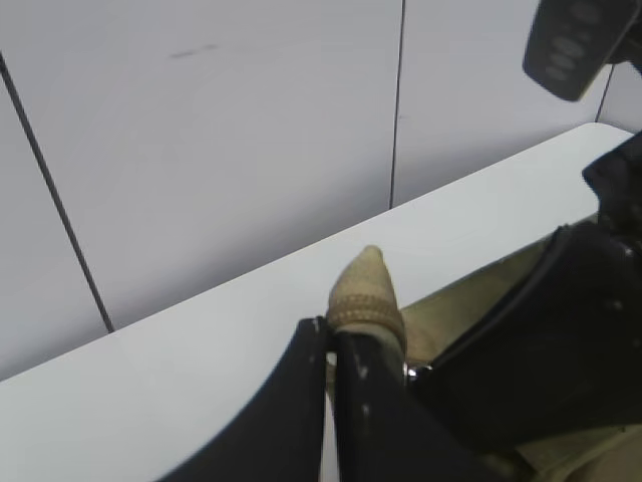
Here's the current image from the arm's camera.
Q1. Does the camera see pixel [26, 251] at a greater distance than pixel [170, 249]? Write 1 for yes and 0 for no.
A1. 0

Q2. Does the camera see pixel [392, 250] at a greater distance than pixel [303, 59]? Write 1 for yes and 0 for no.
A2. 1

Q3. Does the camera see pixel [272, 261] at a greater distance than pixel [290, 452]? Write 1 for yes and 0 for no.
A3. 1

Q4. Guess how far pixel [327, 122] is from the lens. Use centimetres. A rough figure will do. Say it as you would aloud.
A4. fifty-one centimetres

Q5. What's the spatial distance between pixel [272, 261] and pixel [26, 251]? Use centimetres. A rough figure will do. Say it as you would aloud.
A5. twenty-five centimetres

